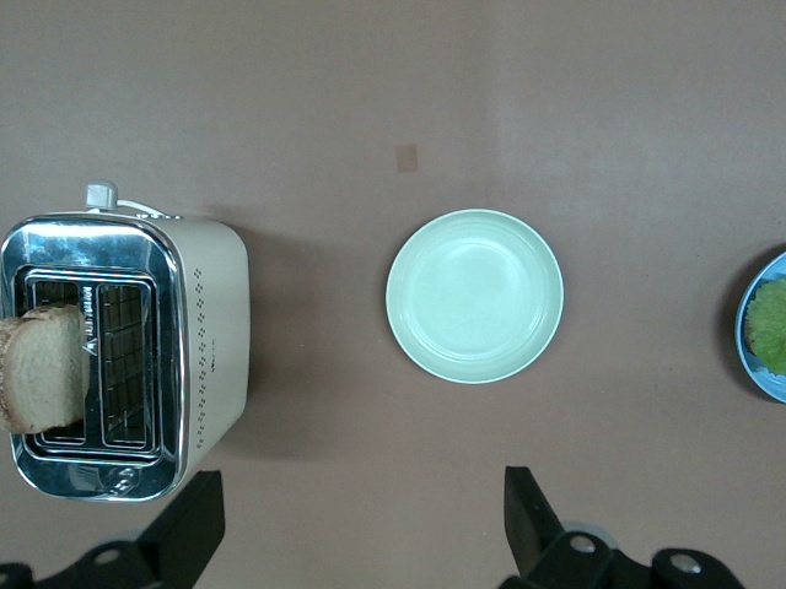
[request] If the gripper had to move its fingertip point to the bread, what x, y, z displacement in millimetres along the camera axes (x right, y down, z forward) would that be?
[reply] -270, -17, 209
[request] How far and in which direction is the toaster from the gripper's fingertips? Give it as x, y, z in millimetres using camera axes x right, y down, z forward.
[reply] -182, -77, 215
